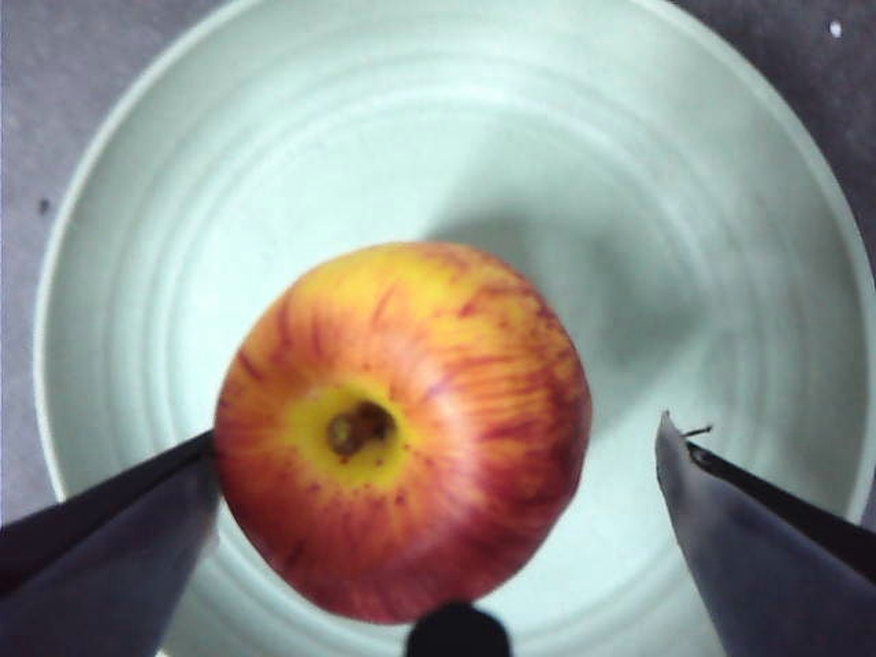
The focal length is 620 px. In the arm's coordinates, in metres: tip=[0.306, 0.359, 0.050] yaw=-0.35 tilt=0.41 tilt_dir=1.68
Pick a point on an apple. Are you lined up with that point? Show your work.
Apple: at (403, 411)
Going straight down, the gripper lands at: (448, 445)
Error right in the picture: about 0.000 m
Error up in the picture: about 0.013 m
Picture right, in the arm's axes = (cos(yaw), sin(yaw)) = (cos(-0.35), sin(-0.35)) = (0.939, -0.343)
Picture up, in the arm's axes = (-sin(yaw), cos(yaw)) = (0.343, 0.939)
Move = error right * picture right + error up * picture up = 0.000 * (0.939, -0.343) + 0.013 * (0.343, 0.939) = (0.004, 0.012) m
New position = tip + move = (0.306, 0.359) + (0.004, 0.012) = (0.310, 0.371) m
Distance to move = sqrt(0.004^2 + 0.012^2) = 0.013 m
Lined up (within 0.02 m)? 0.013 < 0.02, so yes
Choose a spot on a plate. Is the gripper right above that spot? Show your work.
Plate: at (589, 140)
Going straight down, the gripper lands at: (448, 445)
Error right in the picture: about 0.030 m
Error up in the picture: about 0.072 m
Picture right, in the arm's axes = (cos(yaw), sin(yaw)) = (cos(-0.35), sin(-0.35)) = (0.939, -0.343)
Picture up, in the arm's axes = (-sin(yaw), cos(yaw)) = (0.343, 0.939)
Move = error right * picture right + error up * picture up = 0.030 * (0.939, -0.343) + 0.072 * (0.343, 0.939) = (0.053, 0.057) m
New position = tip + move = (0.306, 0.359) + (0.053, 0.057) = (0.359, 0.416) m
Distance to move = sqrt(0.053^2 + 0.057^2) = 0.078 m
Lined up (within 0.02 m)? 0.078 >= 0.02, so no
